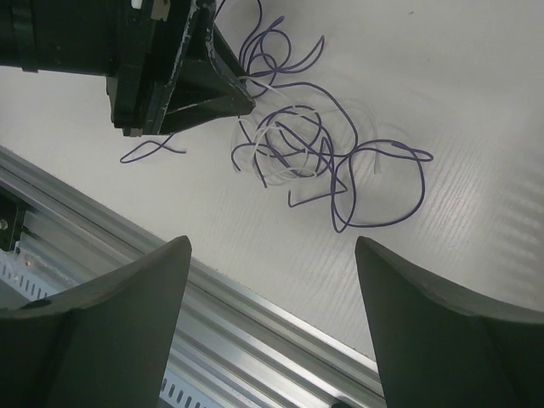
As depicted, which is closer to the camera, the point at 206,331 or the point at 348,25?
the point at 348,25

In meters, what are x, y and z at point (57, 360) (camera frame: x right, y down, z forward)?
(-0.039, 0.028, 0.060)

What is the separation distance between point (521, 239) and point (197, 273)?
0.271 meters

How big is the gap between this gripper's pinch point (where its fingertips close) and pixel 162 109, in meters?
0.102

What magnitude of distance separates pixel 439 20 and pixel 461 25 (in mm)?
16

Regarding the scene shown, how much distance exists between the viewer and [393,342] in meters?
0.103

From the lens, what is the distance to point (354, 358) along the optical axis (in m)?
0.284

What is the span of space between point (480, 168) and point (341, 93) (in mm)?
116

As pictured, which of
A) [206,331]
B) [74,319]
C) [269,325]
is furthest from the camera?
[206,331]

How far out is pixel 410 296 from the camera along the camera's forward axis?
9.1 centimetres

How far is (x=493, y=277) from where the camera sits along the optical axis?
0.788 ft

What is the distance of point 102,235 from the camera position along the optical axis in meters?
0.364

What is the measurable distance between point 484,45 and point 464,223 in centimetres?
12.4

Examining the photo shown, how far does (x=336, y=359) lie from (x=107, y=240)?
26.7 cm

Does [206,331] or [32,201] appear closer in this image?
[206,331]

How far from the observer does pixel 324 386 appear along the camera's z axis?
297 mm

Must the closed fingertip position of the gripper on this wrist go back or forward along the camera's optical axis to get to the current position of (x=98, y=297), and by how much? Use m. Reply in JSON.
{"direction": "back", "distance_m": 0.070}

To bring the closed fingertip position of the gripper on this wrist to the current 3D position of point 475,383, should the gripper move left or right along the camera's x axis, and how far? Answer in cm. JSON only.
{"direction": "right", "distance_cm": 4.1}

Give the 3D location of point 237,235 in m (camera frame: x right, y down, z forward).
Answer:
(-0.033, 0.025, 0.307)

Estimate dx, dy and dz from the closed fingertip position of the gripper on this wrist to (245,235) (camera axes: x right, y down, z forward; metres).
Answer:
(-0.024, 0.008, 0.155)

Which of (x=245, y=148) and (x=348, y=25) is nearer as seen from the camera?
(x=348, y=25)

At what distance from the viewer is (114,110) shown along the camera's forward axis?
17.9 cm

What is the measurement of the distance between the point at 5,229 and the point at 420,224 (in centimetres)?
46.1

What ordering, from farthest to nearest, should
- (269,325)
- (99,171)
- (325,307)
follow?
(99,171) → (269,325) → (325,307)

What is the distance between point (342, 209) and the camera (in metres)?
0.272

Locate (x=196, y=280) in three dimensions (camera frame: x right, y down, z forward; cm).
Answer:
(-7.6, 7.1, 33.0)

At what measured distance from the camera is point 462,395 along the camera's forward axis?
0.228 feet
